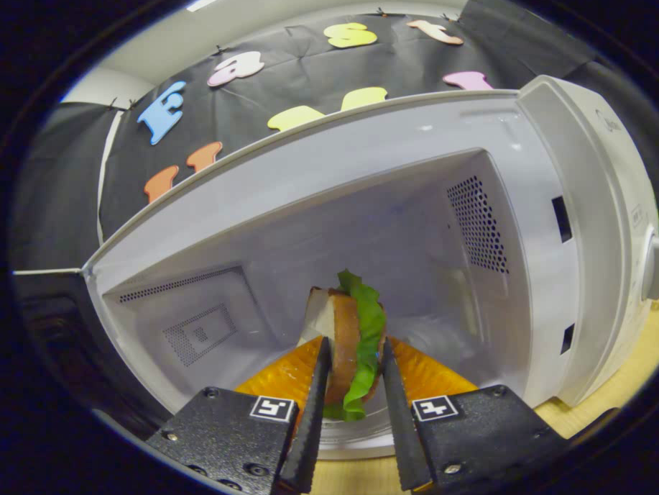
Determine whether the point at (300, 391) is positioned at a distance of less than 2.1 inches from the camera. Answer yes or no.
no

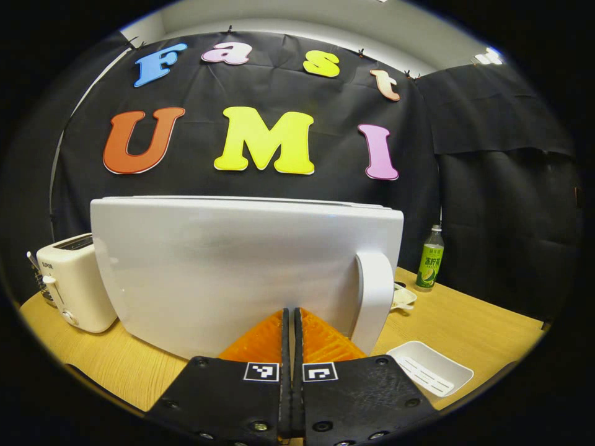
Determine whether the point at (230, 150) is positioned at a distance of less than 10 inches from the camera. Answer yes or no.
no

